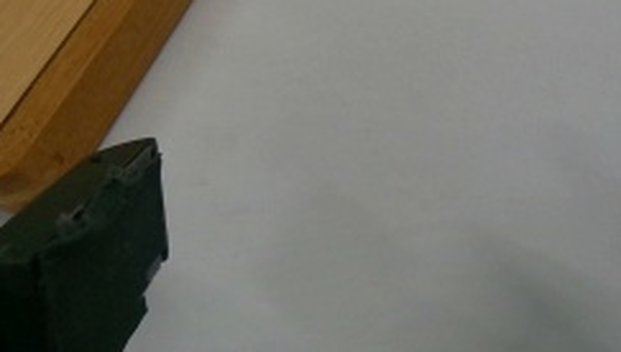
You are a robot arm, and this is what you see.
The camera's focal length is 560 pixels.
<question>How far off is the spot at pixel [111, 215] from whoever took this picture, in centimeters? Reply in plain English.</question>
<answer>The spot at pixel [111, 215] is at a depth of 7.5 centimeters.</answer>
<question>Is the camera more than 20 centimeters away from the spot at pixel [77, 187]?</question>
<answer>No</answer>
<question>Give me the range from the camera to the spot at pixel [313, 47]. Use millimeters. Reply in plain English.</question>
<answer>Measured from the camera, the spot at pixel [313, 47] is 152 millimeters away.</answer>
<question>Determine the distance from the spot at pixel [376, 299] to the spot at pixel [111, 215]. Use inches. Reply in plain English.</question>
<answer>The segment joining the spot at pixel [376, 299] and the spot at pixel [111, 215] has a length of 2.6 inches.</answer>
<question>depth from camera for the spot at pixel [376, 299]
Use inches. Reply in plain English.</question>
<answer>In camera coordinates, the spot at pixel [376, 299] has a depth of 4.8 inches.</answer>
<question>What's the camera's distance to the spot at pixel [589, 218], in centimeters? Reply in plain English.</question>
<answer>The spot at pixel [589, 218] is at a depth of 12.5 centimeters.</answer>
